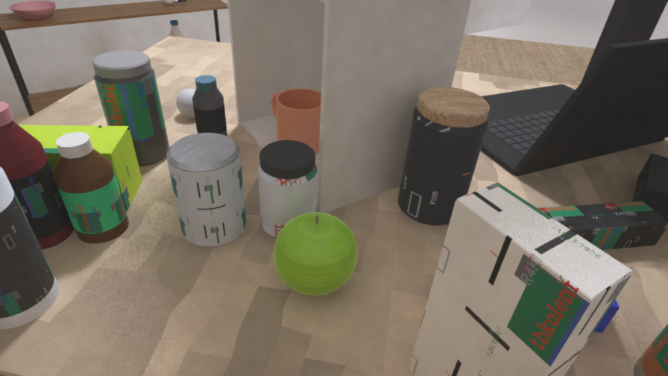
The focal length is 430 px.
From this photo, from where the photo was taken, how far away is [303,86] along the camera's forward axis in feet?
2.431

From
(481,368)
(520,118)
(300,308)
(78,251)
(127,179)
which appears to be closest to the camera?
(481,368)

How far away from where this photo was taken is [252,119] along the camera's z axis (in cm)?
72.0

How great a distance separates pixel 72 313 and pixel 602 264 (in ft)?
1.422

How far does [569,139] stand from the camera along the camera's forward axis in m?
0.603

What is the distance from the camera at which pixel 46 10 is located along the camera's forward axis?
4.519ft

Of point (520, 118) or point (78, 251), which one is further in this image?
point (520, 118)

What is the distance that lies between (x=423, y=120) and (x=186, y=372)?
33.7cm

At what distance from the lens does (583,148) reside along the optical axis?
64.9cm

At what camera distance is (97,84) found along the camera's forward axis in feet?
1.764

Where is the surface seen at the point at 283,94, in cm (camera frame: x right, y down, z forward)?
(-7.5, -13.9, 63.6)

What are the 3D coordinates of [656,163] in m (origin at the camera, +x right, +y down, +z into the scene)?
(0.453, -0.035, 0.604)

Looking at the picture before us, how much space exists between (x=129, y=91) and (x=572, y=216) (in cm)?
56.0

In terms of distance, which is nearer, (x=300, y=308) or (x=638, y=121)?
(x=300, y=308)

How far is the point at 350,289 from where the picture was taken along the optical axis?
1.464 ft

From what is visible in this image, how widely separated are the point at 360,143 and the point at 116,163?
0.929 ft

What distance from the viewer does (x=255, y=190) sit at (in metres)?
0.575

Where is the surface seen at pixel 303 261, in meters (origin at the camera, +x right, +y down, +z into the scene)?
(-0.028, 0.067, 0.392)

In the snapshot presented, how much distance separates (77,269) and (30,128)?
0.631 feet

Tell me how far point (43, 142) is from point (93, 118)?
0.237 metres

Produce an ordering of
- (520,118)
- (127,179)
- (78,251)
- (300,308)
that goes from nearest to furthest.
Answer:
(300,308)
(78,251)
(127,179)
(520,118)

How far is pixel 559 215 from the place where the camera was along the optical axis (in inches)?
19.96

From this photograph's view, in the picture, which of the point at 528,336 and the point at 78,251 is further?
the point at 78,251
